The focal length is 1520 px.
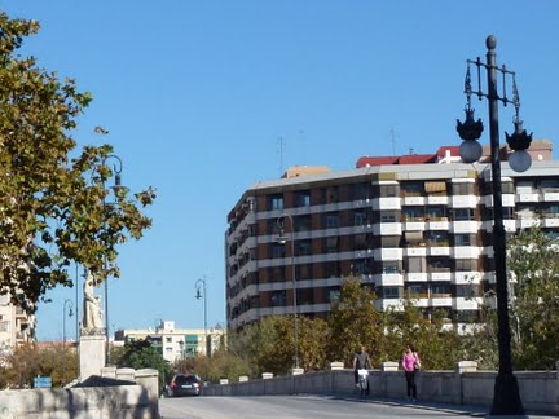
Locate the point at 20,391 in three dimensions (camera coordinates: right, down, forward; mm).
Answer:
(-5360, 3749, 31500)

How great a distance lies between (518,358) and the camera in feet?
191

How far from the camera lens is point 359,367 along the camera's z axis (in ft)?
177

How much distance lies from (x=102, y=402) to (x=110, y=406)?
13.7 inches

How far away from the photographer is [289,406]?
4770 centimetres

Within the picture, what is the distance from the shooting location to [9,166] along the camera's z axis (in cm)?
2911

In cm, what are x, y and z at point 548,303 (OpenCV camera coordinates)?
(969, 336, 5576)

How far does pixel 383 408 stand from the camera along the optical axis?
142 feet

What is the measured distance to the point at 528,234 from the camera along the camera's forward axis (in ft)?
239

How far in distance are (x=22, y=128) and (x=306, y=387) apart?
1589 inches

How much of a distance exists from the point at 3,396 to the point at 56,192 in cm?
451

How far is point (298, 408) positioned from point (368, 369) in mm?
8880

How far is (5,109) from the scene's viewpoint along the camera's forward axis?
29.4 meters

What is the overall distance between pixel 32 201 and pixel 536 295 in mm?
33209

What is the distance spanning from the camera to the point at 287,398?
182 ft

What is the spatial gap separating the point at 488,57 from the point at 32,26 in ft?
29.7

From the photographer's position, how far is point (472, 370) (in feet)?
144

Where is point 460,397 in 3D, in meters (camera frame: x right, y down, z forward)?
(5.08, 5.29, 43.65)
